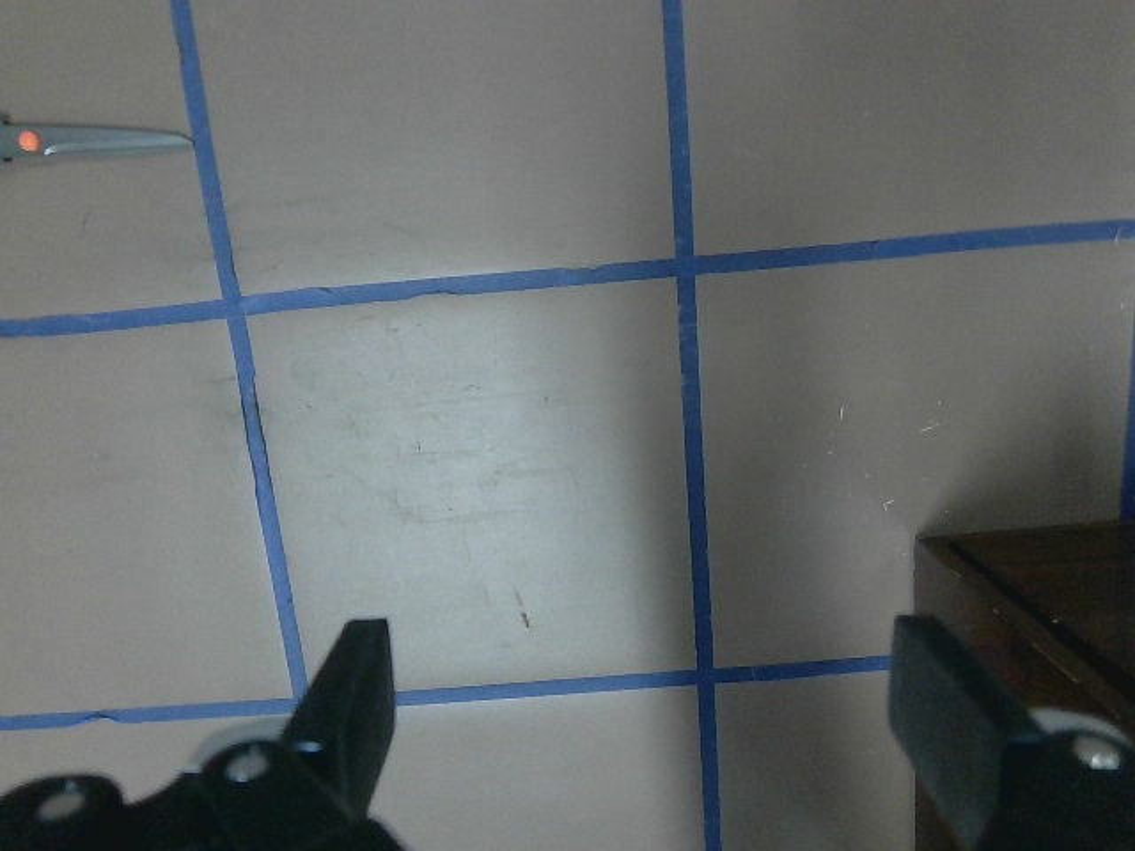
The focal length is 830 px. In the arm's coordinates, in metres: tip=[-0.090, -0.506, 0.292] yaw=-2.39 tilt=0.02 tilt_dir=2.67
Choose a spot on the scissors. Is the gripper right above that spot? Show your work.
Scissors: at (22, 140)
Where the gripper would land: (612, 375)
Offset right in the image: about -0.295 m
Offset up in the image: about 0.124 m
Image right, in the arm's axes = (cos(yaw), sin(yaw)) = (cos(-2.39), sin(-2.39)) = (-0.731, -0.683)
Image up, in the arm's axes = (-sin(yaw), cos(yaw)) = (0.683, -0.731)
Move = offset right * image right + offset up * image up = -0.295 * (-0.731, -0.683) + 0.124 * (0.683, -0.731) = (0.300, 0.111) m
Goal = tip + move = (-0.090, -0.506) + (0.300, 0.111) = (0.210, -0.395) m
Length of the move = sqrt(0.300^2 + 0.111^2) = 0.320 m
Lined up (within 0.02 m)? 0.320 >= 0.02, so no
